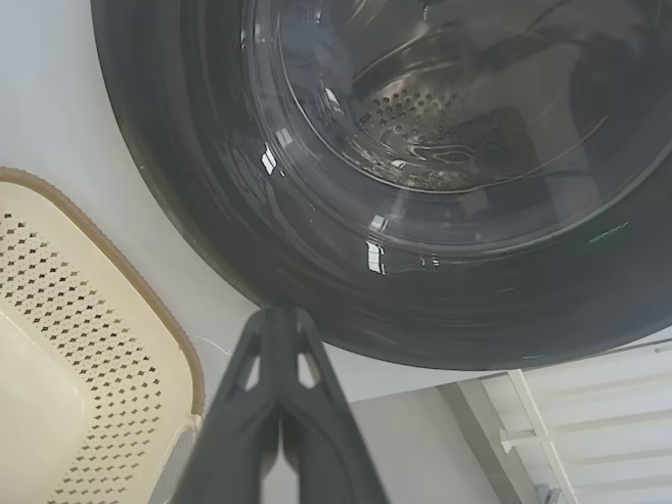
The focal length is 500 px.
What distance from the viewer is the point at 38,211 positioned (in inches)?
15.37

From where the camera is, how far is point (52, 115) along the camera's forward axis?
389 mm

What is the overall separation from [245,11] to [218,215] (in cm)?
14.4

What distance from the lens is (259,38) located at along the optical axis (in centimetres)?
33.3

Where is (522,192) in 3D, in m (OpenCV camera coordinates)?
(0.134, -0.042, 0.367)

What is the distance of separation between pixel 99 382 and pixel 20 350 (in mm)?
82

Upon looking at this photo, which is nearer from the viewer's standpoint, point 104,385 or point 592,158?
point 592,158

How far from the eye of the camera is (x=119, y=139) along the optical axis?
0.393 meters

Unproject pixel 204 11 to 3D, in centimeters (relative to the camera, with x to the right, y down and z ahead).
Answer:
(-8.2, -15.1, 30.3)

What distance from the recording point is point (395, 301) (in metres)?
0.397

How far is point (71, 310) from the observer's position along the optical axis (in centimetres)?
45.8

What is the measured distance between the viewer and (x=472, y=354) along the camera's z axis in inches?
15.68

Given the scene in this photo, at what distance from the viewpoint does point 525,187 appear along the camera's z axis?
365mm

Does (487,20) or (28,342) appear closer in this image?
(487,20)

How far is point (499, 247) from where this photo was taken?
1.241 ft

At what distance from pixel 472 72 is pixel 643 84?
0.325 feet

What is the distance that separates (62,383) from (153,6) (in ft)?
1.253

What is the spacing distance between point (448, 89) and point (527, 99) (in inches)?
1.99

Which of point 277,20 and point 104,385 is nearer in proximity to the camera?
point 277,20

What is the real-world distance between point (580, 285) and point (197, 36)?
0.312m

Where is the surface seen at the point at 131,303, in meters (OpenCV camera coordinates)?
(-0.186, 0.048, 0.450)
